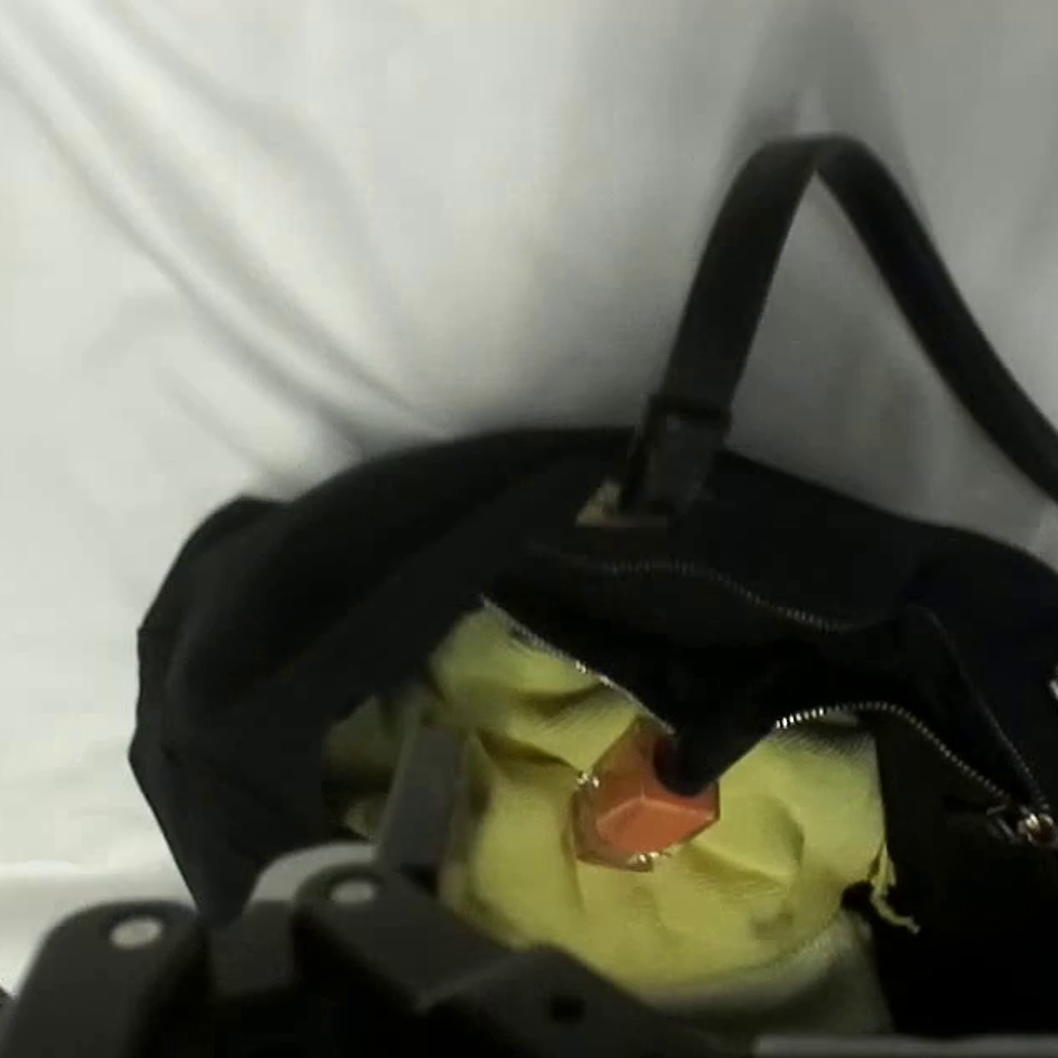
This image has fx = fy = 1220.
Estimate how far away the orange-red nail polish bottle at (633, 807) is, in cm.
36.3
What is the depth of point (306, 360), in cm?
35.8
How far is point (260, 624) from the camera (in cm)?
27.8
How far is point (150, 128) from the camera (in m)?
0.331
